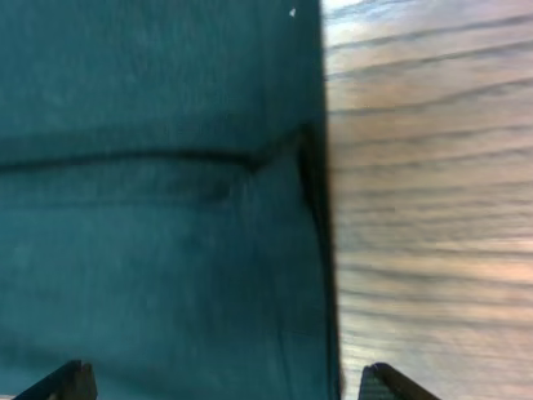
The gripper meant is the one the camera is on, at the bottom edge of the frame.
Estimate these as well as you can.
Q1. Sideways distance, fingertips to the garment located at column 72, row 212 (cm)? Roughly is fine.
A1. 6 left

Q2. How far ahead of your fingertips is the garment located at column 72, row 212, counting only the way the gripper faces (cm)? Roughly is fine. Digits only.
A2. 8

